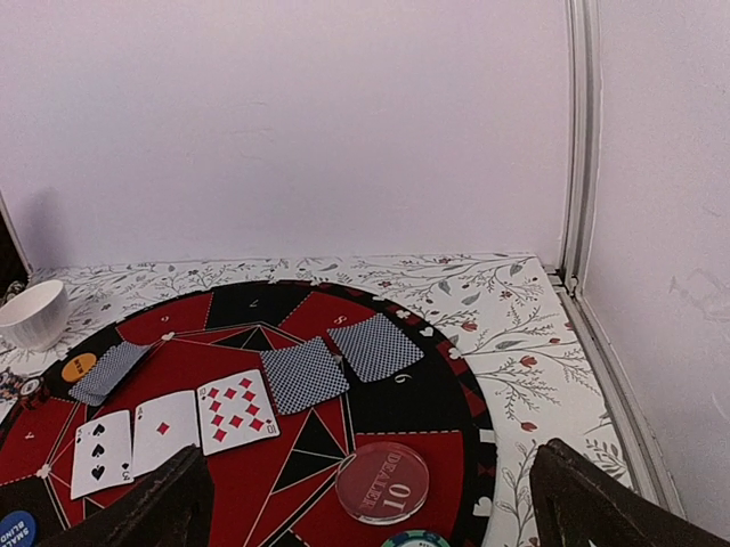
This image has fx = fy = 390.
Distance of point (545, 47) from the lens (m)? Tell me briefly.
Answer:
Point (545, 47) is at a depth of 0.37 m.
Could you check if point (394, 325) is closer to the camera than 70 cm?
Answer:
yes
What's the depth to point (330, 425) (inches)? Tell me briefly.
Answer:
Along the camera's viewing axis, point (330, 425) is 11 in out.
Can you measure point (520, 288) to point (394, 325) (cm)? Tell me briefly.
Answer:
The distance separating point (520, 288) and point (394, 325) is roughly 16 cm.
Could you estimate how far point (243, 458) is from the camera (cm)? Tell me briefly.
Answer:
In camera coordinates, point (243, 458) has a depth of 25 cm.
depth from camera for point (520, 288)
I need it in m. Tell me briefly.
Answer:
In camera coordinates, point (520, 288) has a depth of 0.42 m.
